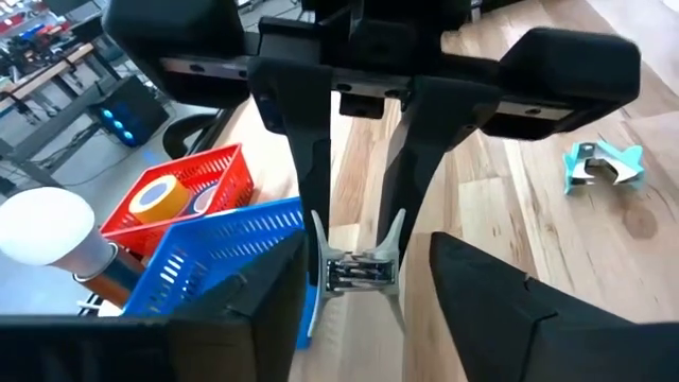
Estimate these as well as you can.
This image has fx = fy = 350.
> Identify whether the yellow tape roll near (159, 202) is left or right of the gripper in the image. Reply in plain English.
With respect to the fingers, the yellow tape roll near (159, 202) is located on the left.
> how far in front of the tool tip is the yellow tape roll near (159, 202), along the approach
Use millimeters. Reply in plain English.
The axial distance from the jaws to the yellow tape roll near (159, 202) is 258 mm.
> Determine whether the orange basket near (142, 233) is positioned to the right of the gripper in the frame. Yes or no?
no
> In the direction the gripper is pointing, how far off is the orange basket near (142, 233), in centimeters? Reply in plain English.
Only counting the approach direction, the orange basket near (142, 233) is forward of the fingertip plane by 21.9 cm.
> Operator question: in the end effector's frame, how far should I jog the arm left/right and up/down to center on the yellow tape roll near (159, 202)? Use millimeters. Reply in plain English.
The alignment correction needed for the yellow tape roll near (159, 202) in gripper coordinates is 214 mm left and 83 mm down.
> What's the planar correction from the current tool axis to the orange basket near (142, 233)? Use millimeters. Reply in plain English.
The sideways and vertical offset from the gripper's axis to the orange basket near (142, 233) is 216 mm left and 103 mm down.
